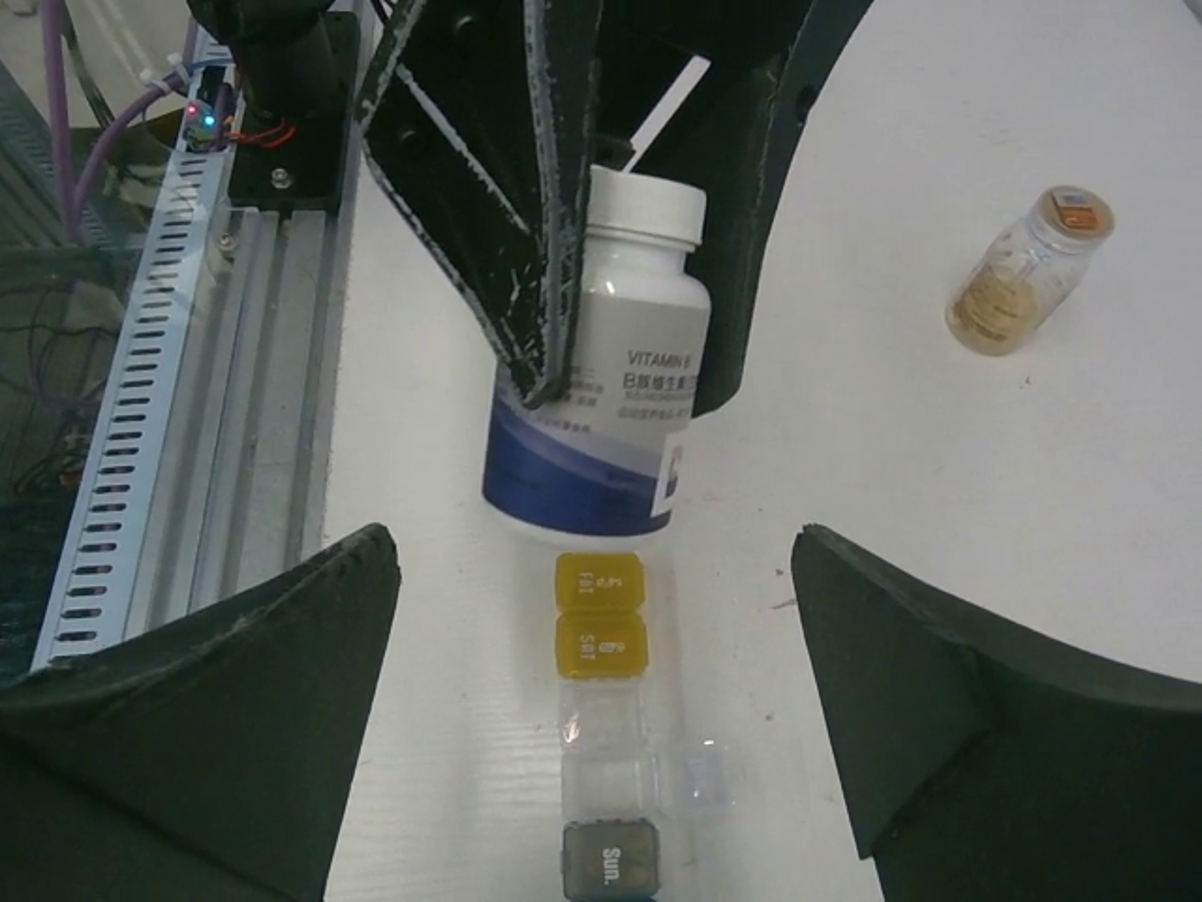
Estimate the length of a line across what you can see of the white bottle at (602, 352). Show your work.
True size ~ 8.4 cm
Edge pixels: (566, 541), (636, 176)
Size in the image = sqrt((636 - 566)**2 + (541 - 176)**2) = 372 px
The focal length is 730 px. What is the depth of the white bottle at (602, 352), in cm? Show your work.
Depth = focal length * true size / size in the image = 730 * 8.4 / 372 = 16.5 cm
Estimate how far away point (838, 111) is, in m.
0.546
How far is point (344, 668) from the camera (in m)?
0.119
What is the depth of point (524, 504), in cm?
17.4
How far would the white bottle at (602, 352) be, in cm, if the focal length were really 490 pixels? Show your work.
Depth = focal length * true size / size in the image = 490 * 8.4 / 372 = 11.1 cm
